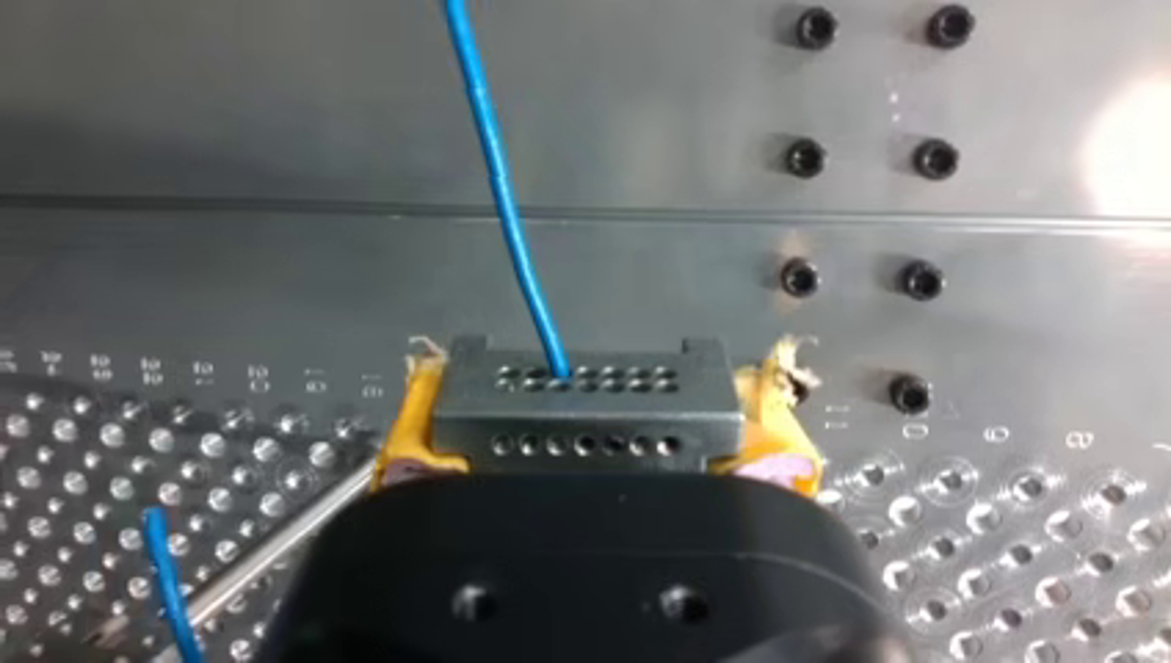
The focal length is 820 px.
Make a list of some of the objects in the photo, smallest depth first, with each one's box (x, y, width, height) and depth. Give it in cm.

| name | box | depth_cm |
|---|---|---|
| silver metal rod | [155, 459, 221, 204] | 18.6 |
| black bolt | [914, 138, 47, 42] | 20.4 |
| black bolt | [784, 138, 42, 42] | 21.1 |
| black bolt | [900, 260, 47, 41] | 21.2 |
| black bolt | [889, 376, 42, 38] | 21.9 |
| black bolt | [779, 257, 41, 41] | 22.0 |

